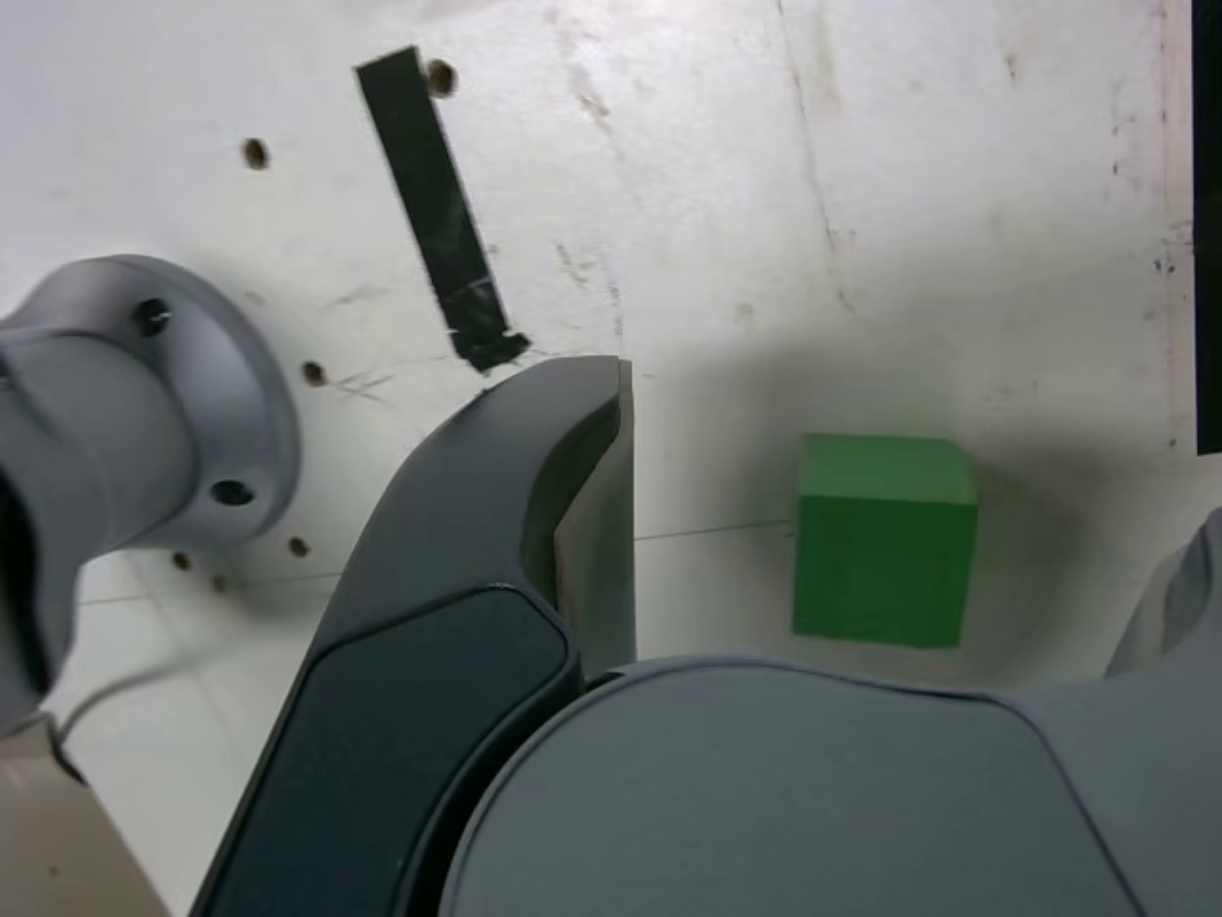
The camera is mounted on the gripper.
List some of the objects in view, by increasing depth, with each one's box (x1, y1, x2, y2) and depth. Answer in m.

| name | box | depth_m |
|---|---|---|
| green cube | [792, 436, 978, 648] | 0.172 |
| black tape strip | [357, 48, 529, 373] | 0.204 |

